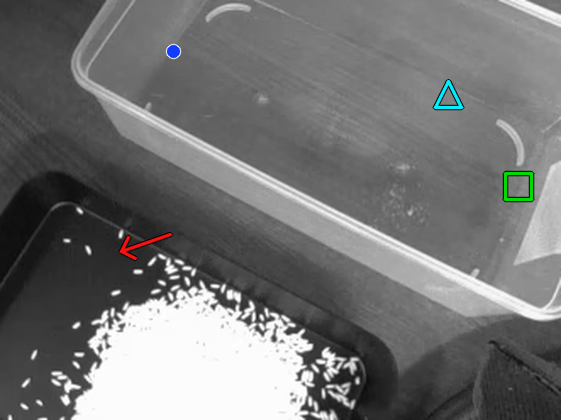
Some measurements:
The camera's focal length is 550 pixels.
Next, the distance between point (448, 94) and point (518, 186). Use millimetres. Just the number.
88
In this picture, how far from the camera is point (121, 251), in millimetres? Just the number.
386
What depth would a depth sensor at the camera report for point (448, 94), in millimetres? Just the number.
447
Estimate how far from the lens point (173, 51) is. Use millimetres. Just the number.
441
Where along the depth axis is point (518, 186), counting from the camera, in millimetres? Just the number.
429
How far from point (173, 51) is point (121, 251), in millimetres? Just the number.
172
